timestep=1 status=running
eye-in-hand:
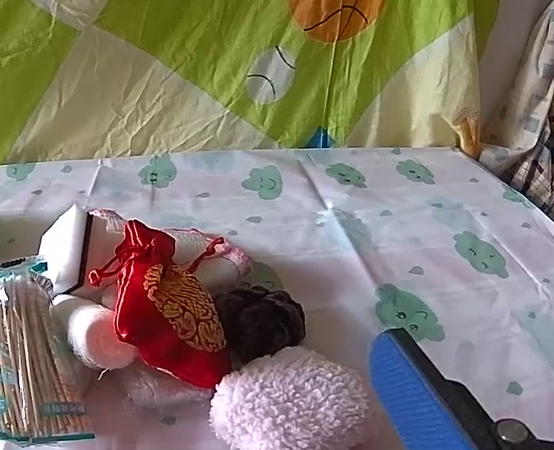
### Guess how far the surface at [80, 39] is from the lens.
~0.441 metres.

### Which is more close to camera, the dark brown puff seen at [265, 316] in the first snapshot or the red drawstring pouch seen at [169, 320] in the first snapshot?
The red drawstring pouch.

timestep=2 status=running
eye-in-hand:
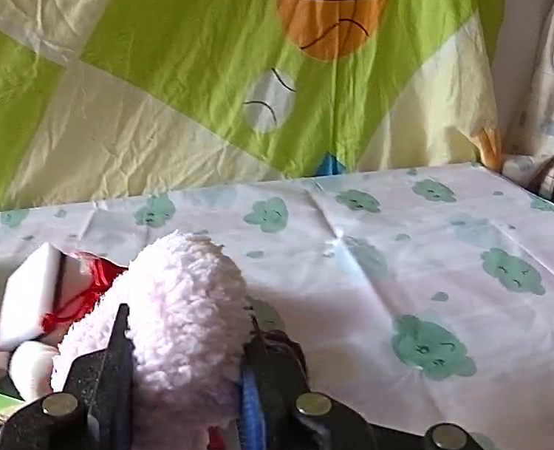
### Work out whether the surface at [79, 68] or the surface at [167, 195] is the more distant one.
The surface at [167, 195].

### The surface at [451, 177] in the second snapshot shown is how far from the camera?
~0.515 metres.

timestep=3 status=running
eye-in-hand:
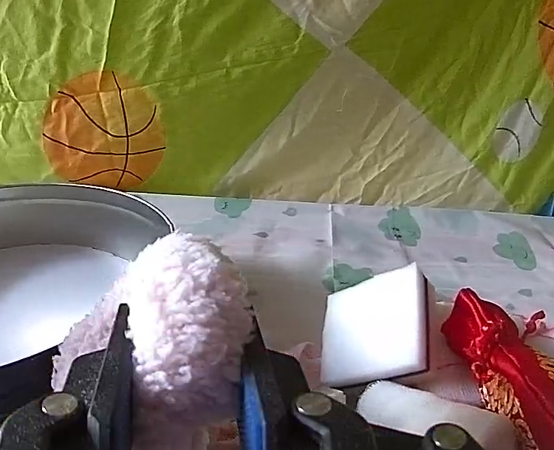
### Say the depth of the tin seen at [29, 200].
~0.356 metres.

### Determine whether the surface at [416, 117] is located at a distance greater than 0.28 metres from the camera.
Yes.

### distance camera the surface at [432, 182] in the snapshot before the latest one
~0.502 metres.

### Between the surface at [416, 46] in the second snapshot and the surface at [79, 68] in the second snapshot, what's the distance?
~0.383 metres.

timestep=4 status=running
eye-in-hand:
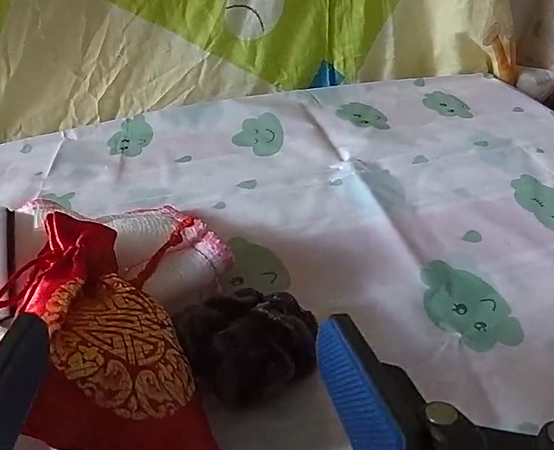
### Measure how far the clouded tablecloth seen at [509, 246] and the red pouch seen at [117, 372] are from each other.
~0.221 metres.

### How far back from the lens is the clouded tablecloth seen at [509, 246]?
~0.244 metres.

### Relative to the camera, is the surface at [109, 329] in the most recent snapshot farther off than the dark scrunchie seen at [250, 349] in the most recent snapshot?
No.

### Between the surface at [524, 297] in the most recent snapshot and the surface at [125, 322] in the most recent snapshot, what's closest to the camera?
The surface at [125, 322] in the most recent snapshot.

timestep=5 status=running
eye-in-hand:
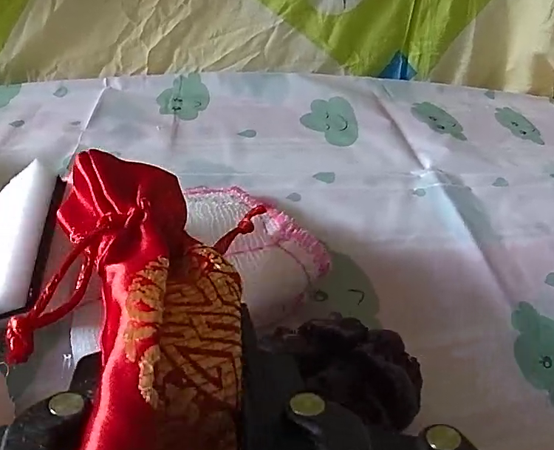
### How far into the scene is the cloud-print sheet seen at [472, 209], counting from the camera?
~0.268 metres.

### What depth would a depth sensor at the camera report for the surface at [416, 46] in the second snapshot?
~0.487 metres.

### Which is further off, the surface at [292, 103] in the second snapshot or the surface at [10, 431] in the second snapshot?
The surface at [292, 103] in the second snapshot.

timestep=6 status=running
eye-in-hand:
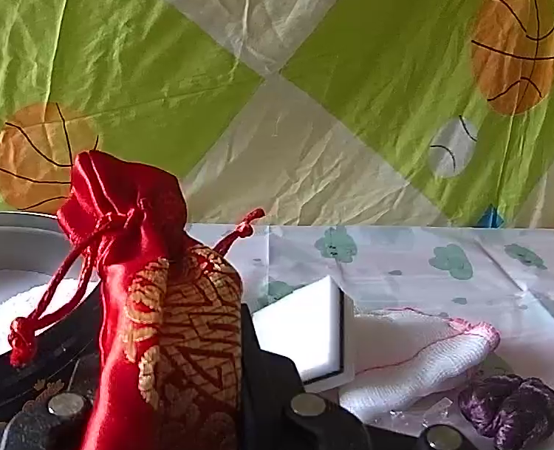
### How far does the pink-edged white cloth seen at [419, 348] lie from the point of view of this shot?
~0.255 metres.

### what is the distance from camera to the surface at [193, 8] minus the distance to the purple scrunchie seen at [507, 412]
~0.202 metres.

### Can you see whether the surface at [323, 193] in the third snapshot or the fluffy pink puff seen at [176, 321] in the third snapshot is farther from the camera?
The surface at [323, 193] in the third snapshot.

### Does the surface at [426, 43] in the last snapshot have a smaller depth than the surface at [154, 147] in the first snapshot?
Yes.

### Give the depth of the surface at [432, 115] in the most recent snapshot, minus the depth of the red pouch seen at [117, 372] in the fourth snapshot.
0.352 metres.

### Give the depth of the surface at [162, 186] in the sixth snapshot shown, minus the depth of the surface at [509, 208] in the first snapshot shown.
-0.322 metres.

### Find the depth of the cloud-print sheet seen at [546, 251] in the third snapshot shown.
~0.398 metres.

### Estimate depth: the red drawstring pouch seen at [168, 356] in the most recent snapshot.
~0.087 metres.

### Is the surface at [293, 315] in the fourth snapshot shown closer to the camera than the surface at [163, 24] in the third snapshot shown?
Yes.

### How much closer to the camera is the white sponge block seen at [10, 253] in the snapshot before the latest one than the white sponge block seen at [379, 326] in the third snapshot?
0.083 metres.

